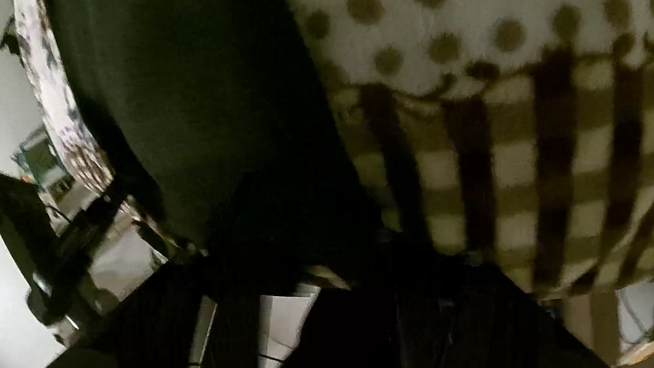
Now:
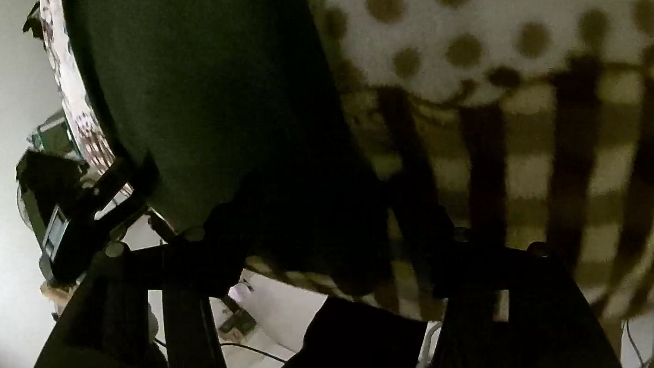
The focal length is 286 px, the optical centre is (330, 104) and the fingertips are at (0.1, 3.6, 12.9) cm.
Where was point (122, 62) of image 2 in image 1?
[104, 72]
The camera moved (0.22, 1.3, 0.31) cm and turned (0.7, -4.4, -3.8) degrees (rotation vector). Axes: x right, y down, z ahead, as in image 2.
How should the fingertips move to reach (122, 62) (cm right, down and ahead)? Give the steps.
Same point in image 1: (104, 72)
Lens distortion: too large to triangulate
Estimated depth: about 16.0 cm
Right of the camera: about -14.7 cm
Down from the camera: about -3.0 cm
From the fingertips = (right, down, depth) - fingertips = (-14.7, -3.0, 16.0) - (0.1, 3.6, 12.9) = (-14.8, -6.6, 3.1) cm
Between the fingers? no
